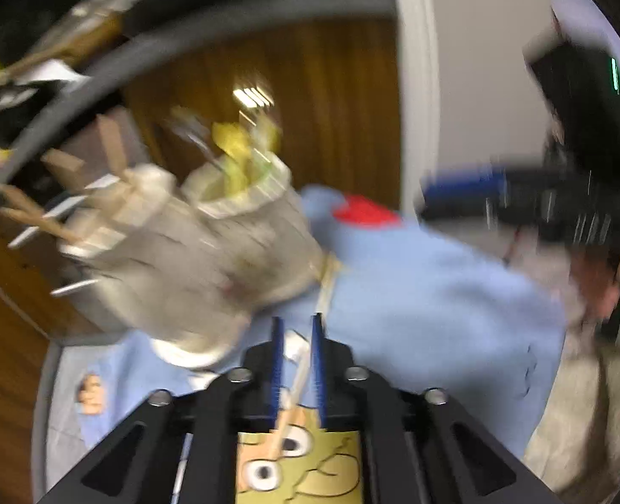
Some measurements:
Please report the distance between the lens and the point at (x=469, y=340). -> The point at (x=469, y=340) appears at a camera distance of 18.7 cm.
From this vantage point, how far off is the point at (x=370, y=218)? -> By my estimate, the point at (x=370, y=218) is 31.7 cm from the camera.
Hey, which is nearer the camera, the point at (x=415, y=341) or the point at (x=351, y=232)? -> Looking at the point at (x=415, y=341) and the point at (x=351, y=232), what sits nearer the lens is the point at (x=415, y=341).
Looking at this photo, what's the depth of the point at (x=314, y=272)? -> The image puts the point at (x=314, y=272) at a depth of 24.4 cm.
Please report the distance between the lens and the point at (x=343, y=462). -> From the lens, the point at (x=343, y=462) is about 14.2 cm away.
Please give distance of the point at (x=314, y=272) from the point at (x=370, y=218). -> distance from the point at (x=314, y=272) to the point at (x=370, y=218) is roughly 11.8 cm
Distance of the point at (x=167, y=261) from the lens? -> The image puts the point at (x=167, y=261) at a depth of 13.7 cm.
